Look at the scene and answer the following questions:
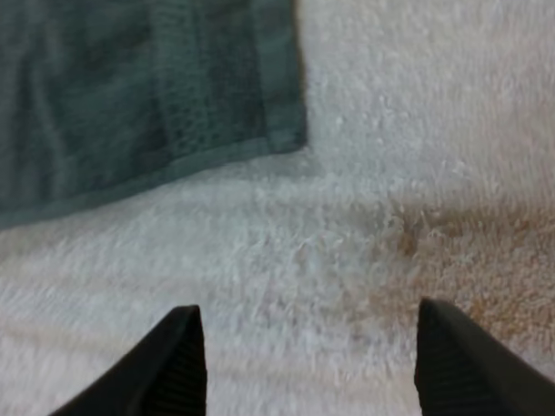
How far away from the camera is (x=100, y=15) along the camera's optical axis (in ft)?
0.94

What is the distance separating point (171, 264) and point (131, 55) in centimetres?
10.7

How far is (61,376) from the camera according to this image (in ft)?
0.96

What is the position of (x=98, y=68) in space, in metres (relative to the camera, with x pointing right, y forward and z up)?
(-0.092, 0.287, 0.071)

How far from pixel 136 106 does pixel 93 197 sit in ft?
0.17

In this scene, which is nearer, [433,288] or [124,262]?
[433,288]

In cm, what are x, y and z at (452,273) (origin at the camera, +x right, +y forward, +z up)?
(7.1, 22.5, -2.7)

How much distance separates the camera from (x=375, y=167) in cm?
23.9

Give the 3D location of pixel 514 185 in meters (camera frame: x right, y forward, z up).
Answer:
(0.093, 0.219, 0.009)

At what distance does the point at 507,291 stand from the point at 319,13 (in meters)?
0.14

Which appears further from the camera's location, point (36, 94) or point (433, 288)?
point (36, 94)

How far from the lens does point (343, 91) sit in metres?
0.25

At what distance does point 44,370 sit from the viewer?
298 millimetres

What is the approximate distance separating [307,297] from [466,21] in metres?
0.13

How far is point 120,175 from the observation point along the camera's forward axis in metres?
0.28

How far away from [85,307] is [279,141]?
13.5 centimetres

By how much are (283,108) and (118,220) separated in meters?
0.10

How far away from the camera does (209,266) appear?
0.27 metres

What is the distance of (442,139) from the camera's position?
0.753 ft

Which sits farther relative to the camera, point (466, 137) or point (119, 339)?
point (119, 339)

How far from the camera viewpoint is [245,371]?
10.07 inches
